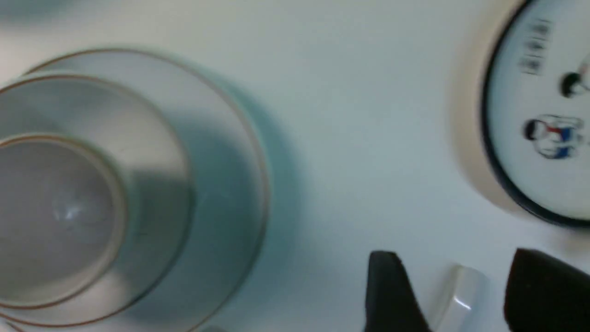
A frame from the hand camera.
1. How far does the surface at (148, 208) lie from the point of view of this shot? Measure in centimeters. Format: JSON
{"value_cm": 25.6}
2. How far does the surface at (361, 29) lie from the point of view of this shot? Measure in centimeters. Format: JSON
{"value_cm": 27.1}
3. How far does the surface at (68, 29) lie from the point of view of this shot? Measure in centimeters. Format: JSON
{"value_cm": 24.2}
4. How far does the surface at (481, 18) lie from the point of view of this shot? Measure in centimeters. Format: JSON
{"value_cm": 28.3}
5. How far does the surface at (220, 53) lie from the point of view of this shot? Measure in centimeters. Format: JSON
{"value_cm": 25.9}
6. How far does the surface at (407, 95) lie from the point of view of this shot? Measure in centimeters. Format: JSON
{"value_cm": 28.1}
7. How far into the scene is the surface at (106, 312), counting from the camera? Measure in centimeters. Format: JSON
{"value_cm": 25.9}
